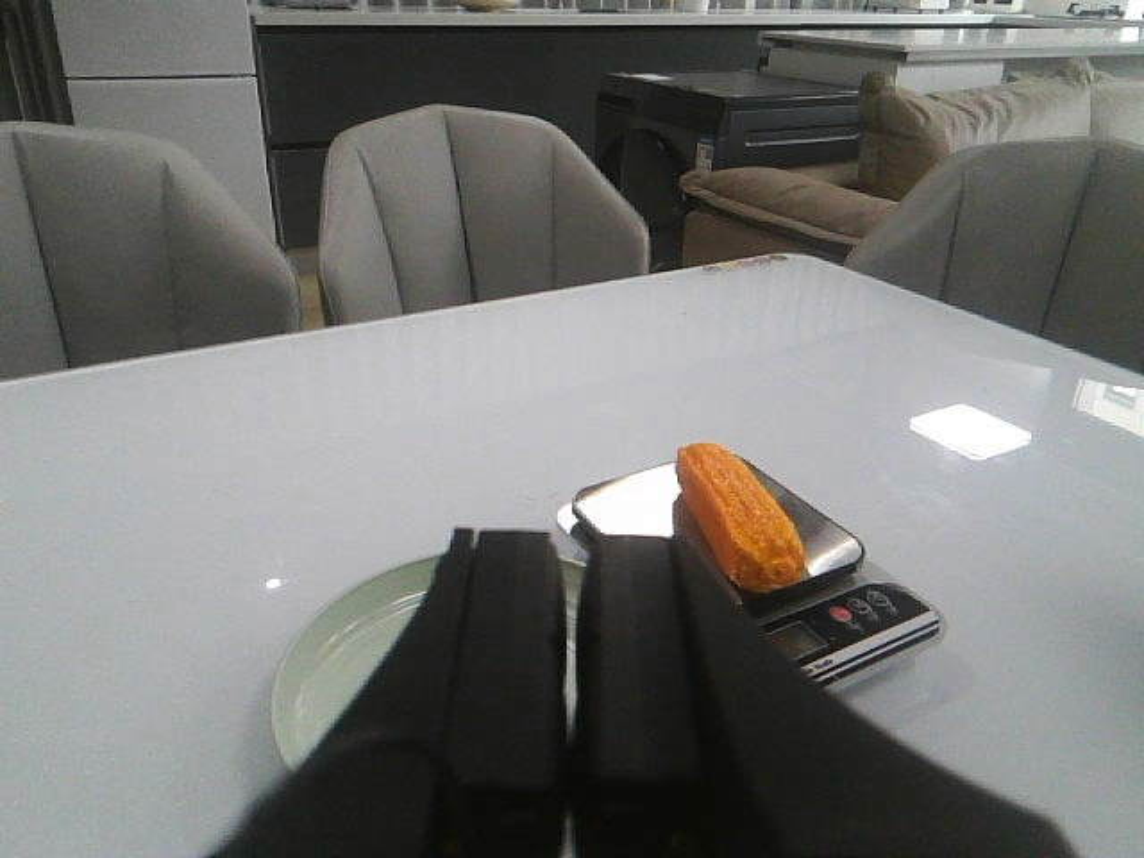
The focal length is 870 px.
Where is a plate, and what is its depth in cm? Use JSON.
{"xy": [331, 660], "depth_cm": 46.0}
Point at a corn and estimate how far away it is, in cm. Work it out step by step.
Pixel: (753, 537)
Opposite edges: (704, 534), (773, 496)
Apparent size = √((773 - 704)² + (534 - 496)²) = 79 px
Real size ≈ 4.4 cm
Depth = focal length · real size / apparent size = 870 · 4.4 / 79 = 48.5 cm
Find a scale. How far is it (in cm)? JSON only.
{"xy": [844, 626], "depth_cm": 47.9}
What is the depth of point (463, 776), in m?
0.072
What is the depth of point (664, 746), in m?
0.079
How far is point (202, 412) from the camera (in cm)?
73.6
